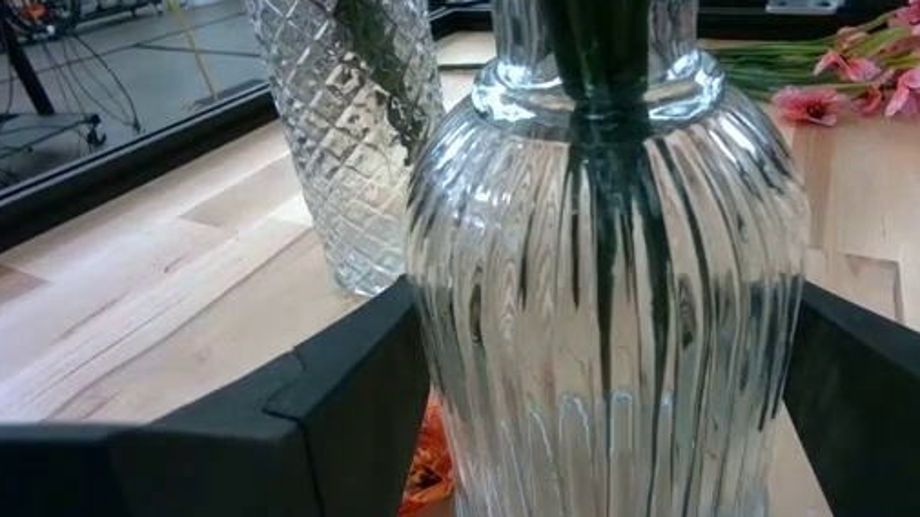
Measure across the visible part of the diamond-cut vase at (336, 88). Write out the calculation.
Physical size ~ 5.2 cm
Edge pixels: (275, 102), (435, 68)
Size in the image = sqrt((435 - 275)**2 + (102 - 68)**2) = 164 px
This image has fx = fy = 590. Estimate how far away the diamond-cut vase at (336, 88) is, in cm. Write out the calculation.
Depth = focal length * physical size / size in the image = 590 * 5.2 / 164 = 18.7 cm
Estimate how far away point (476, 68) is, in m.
0.459
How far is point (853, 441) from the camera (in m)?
0.081
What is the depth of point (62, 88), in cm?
323.0
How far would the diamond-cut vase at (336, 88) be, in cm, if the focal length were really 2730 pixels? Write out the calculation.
Depth = focal length * physical size / size in the image = 2730 * 5.2 / 164 = 86.6 cm
